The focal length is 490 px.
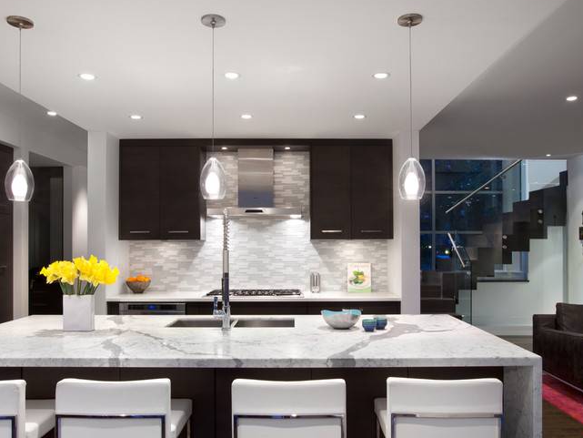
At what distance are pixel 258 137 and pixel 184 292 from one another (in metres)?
1.86

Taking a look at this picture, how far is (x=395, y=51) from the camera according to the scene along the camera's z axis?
2.93 meters

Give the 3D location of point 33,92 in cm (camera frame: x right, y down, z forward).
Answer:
(-191, -93, 369)

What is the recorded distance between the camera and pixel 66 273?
2.76 metres

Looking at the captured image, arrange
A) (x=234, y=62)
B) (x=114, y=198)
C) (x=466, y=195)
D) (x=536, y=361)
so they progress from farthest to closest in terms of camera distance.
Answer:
(x=466, y=195) → (x=114, y=198) → (x=234, y=62) → (x=536, y=361)

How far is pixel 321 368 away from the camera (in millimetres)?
2468

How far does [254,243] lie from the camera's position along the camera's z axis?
5.55 m

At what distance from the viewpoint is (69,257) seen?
297 inches

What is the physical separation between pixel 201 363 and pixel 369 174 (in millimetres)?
3603

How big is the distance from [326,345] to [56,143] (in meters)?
5.47

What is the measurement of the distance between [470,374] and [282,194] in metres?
3.37

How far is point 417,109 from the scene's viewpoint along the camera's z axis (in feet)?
13.8

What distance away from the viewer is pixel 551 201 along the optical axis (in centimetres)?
825

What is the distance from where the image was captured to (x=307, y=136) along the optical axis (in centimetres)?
525

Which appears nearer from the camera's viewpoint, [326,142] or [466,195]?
[326,142]

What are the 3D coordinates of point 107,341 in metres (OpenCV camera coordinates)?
(-0.94, 0.63, 2.50)

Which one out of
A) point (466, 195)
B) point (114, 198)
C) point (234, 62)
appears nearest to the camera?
point (234, 62)

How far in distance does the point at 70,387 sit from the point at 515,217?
745 cm

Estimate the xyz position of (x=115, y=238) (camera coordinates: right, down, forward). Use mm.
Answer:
(-1873, 209, 5241)

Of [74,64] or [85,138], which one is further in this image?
[85,138]

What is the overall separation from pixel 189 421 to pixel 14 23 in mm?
2186

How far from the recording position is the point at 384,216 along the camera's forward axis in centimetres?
530

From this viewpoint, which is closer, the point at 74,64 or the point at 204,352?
the point at 204,352
